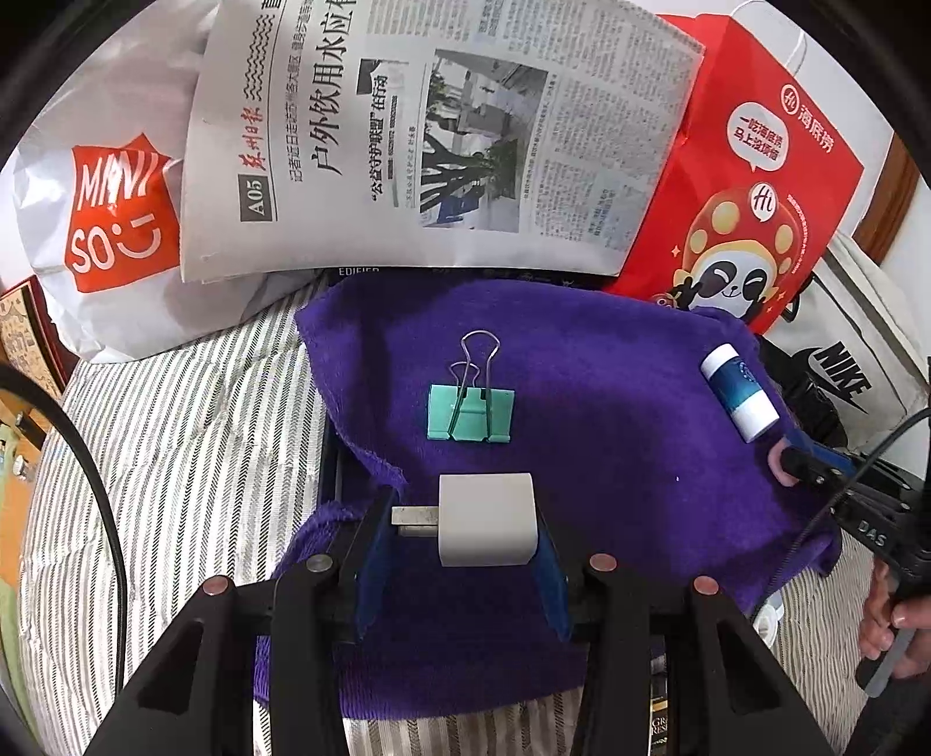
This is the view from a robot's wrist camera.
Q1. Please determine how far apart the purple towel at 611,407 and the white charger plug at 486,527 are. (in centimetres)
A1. Around 14.5 cm.

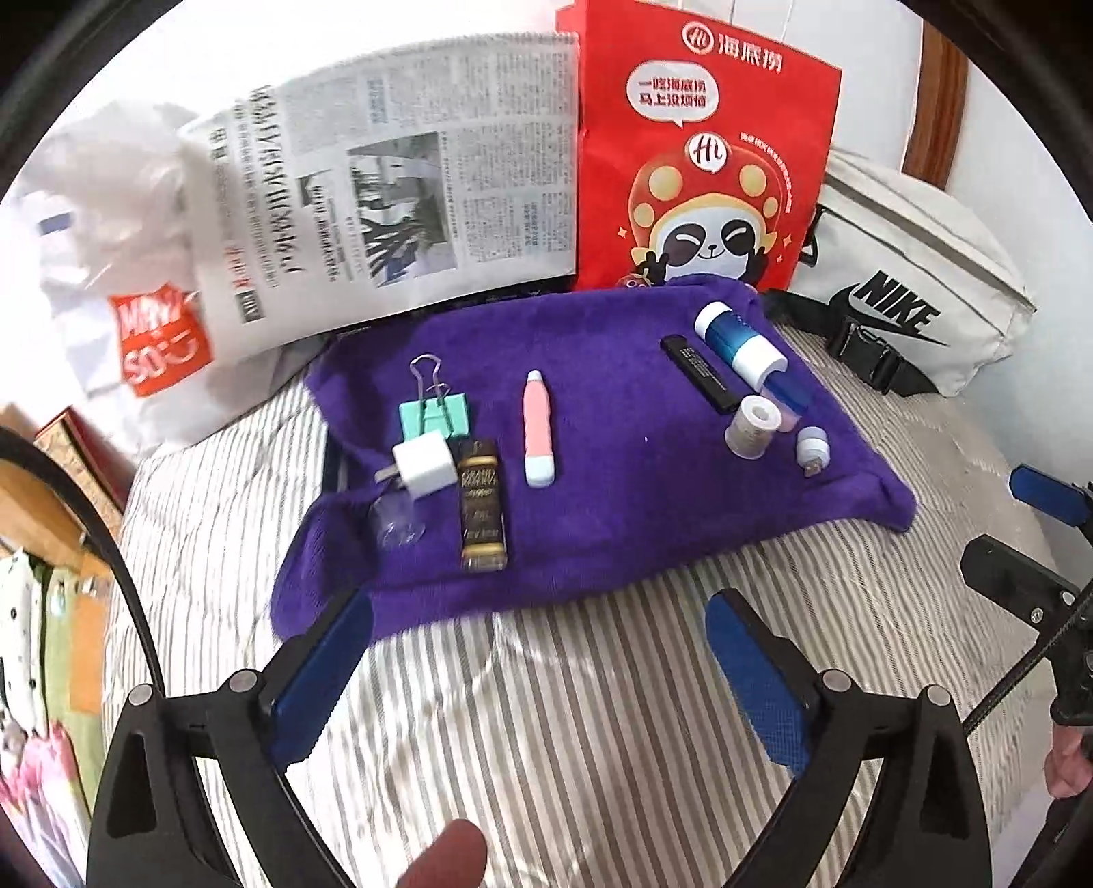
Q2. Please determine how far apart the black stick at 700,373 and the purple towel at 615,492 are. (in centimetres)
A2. Around 11.7 cm.

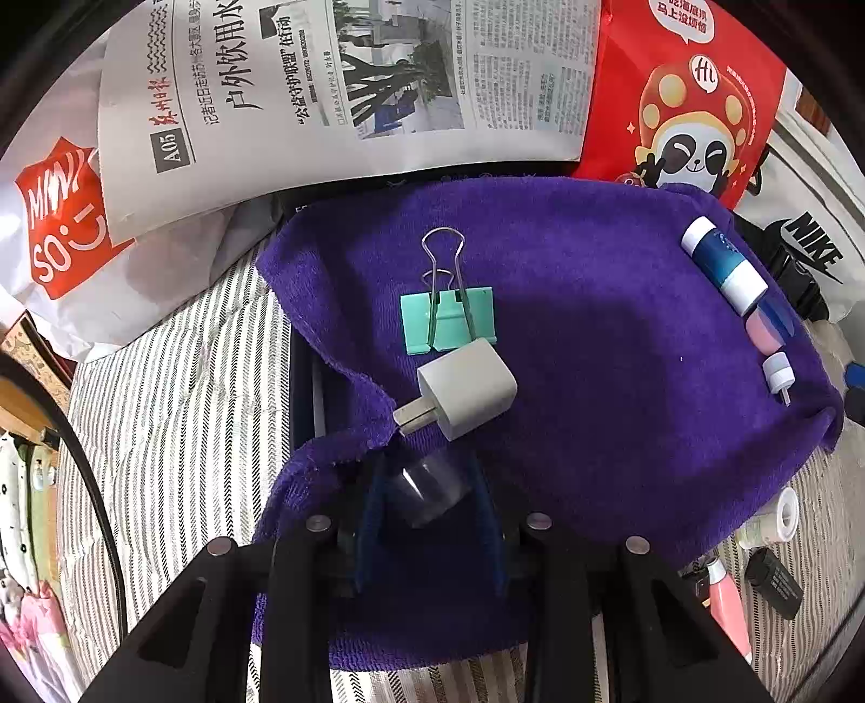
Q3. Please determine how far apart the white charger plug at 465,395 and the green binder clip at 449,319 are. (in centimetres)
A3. Around 4.4 cm.

